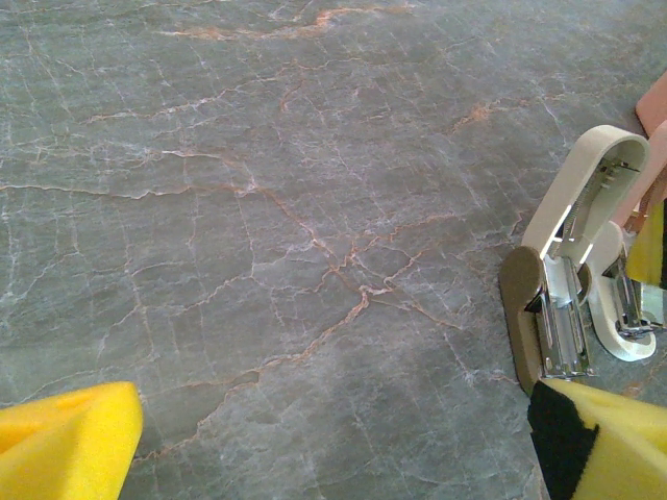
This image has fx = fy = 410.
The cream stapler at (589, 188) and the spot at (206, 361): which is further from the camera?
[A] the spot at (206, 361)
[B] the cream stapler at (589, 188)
[B] the cream stapler at (589, 188)
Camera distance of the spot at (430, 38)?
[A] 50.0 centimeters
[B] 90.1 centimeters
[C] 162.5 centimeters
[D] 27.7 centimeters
[D] 27.7 centimeters
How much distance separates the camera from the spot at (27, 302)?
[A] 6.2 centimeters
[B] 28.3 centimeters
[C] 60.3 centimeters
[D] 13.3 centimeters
[D] 13.3 centimeters
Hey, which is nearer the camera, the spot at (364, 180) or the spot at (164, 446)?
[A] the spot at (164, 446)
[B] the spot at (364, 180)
[A] the spot at (164, 446)
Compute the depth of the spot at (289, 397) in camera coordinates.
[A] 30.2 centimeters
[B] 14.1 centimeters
[B] 14.1 centimeters
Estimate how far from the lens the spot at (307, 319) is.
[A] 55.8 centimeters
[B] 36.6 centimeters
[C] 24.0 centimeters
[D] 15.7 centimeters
[D] 15.7 centimeters
